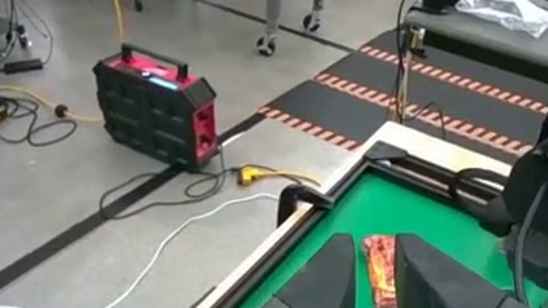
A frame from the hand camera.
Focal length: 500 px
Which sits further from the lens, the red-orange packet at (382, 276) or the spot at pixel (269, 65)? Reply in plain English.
The spot at pixel (269, 65) is deeper.
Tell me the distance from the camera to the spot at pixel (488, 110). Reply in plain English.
2.7 m or so.
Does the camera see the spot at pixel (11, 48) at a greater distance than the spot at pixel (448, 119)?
yes
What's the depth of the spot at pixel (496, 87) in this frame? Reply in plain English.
I'd say 3.0 m.
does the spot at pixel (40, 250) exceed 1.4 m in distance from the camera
yes
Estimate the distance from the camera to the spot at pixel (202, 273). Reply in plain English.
Roughly 1.8 m.
